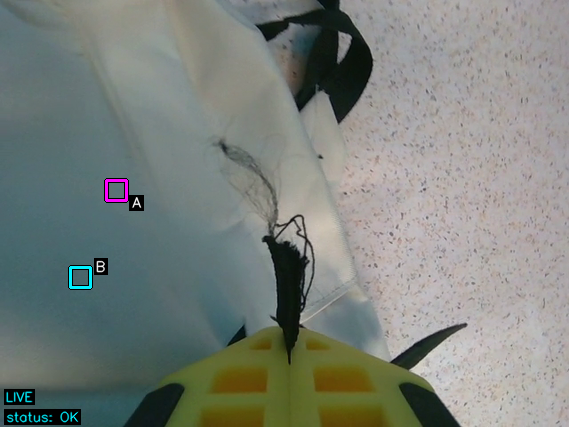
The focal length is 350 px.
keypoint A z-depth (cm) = 17
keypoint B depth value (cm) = 17
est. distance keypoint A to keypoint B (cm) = 4
